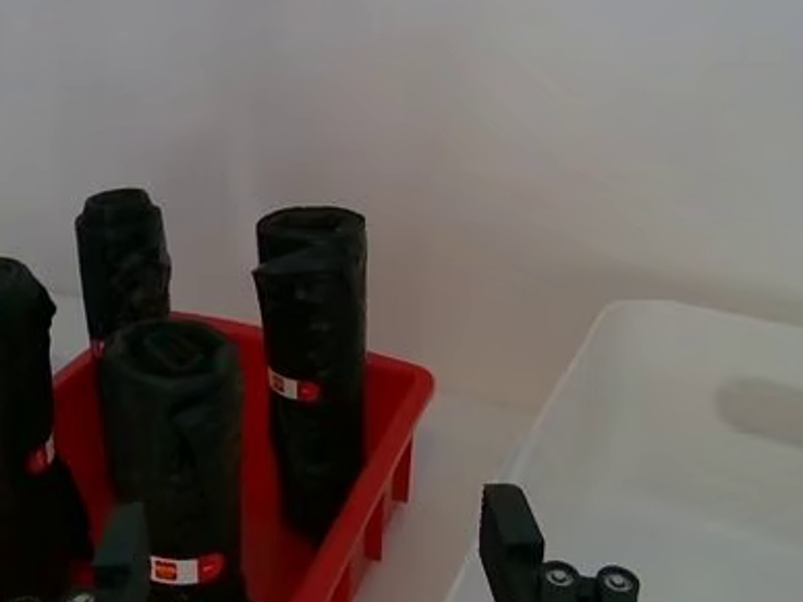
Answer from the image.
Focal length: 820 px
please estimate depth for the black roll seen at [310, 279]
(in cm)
Around 33.9 cm.
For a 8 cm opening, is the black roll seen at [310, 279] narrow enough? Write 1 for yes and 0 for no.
1
